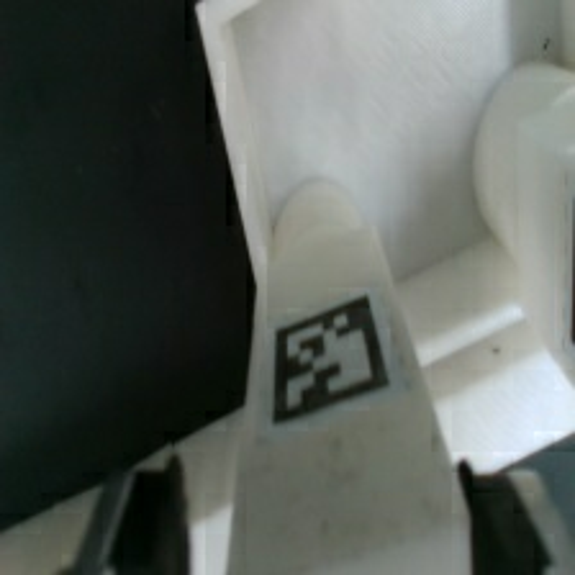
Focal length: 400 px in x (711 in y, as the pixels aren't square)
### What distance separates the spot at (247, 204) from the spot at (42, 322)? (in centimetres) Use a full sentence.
The distance of the spot at (247, 204) from the spot at (42, 322) is about 8.5 cm.

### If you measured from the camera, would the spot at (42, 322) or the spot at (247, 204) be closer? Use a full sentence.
Of the spot at (247, 204) and the spot at (42, 322), the one nearer the lens is the spot at (247, 204).

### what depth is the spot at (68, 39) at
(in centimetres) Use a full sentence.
Judging by eye, the spot at (68, 39) is 12.1 cm from the camera.

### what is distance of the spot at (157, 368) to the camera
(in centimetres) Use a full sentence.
Looking through the camera, the spot at (157, 368) is about 14.7 cm away.

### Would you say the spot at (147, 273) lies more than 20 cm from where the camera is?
No.

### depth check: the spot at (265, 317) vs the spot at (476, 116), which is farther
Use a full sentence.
As for the spot at (265, 317) and the spot at (476, 116), the farther away is the spot at (476, 116).

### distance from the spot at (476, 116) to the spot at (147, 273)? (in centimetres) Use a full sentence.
The distance separating the spot at (476, 116) and the spot at (147, 273) is roughly 11.1 cm.

